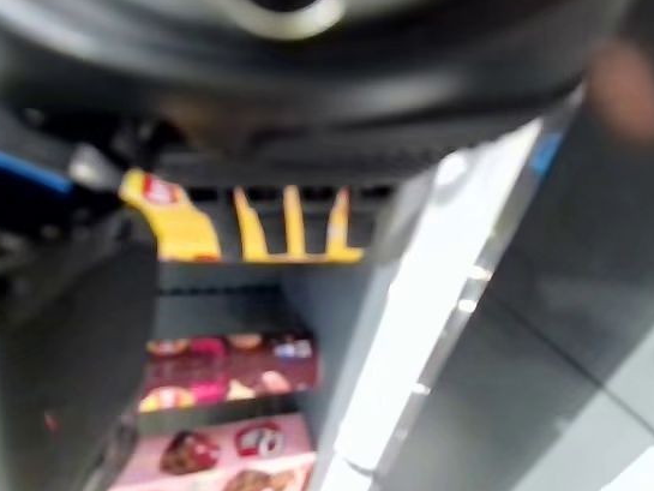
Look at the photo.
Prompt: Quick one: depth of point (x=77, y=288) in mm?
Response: About 72 mm.

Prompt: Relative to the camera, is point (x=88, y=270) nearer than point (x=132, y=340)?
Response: yes

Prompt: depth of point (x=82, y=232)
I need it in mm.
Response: Maybe 68 mm.

